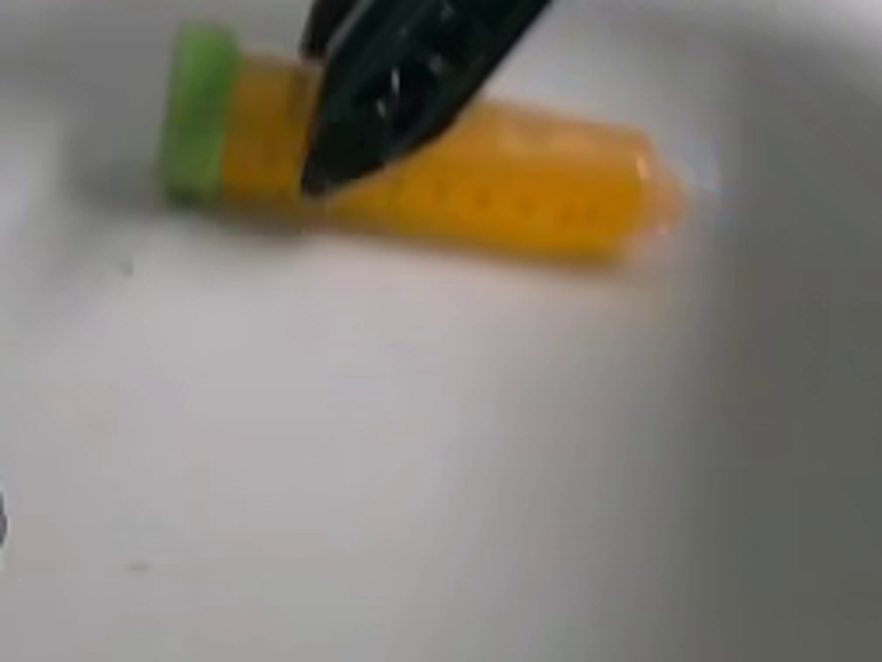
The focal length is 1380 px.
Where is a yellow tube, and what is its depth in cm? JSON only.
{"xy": [526, 183], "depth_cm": 28.2}
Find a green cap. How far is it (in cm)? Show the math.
Location: (208, 54)
Edges: (187, 199), (210, 25)
Size in pixels = √((210 - 187)² + (199 - 25)²) = 176 px
Real size ≈ 3.4 cm
Depth = focal length × real size / size in pixels = 1380 × 3.4 / 176 = 26.7 cm
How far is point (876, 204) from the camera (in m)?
0.34
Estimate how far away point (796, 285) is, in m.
0.30
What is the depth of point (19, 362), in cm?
24.2
